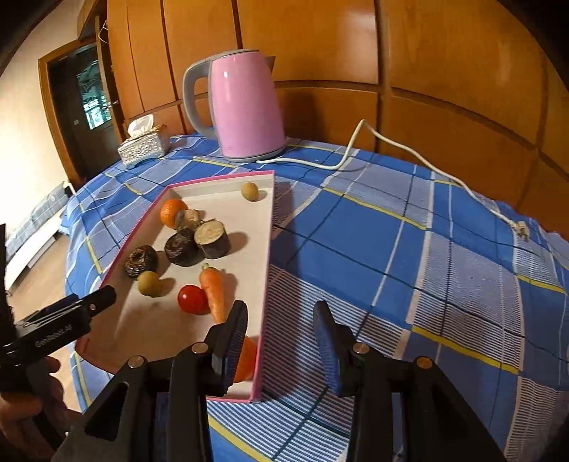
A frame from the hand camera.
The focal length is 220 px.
**Is the surface at (363, 128) less than 80 centimetres away from where the picture was taken?**
Yes.

**Checking: how far is the surface at (173, 150) from my camera right now? No need to be exact. Spell it out.**
Sixty-three centimetres.

**i need the depth for the surface at (246, 224)
No need to be exact. Spell it out.**
Twenty-seven centimetres.

**How distant is the surface at (338, 214) from the surface at (363, 128)? No need to be exact. Spell it out.**
Twenty-nine centimetres.

**Find the distance between the surface at (407, 104) and the camera. No need to be exact. Spell it out.**
Thirty-three centimetres.

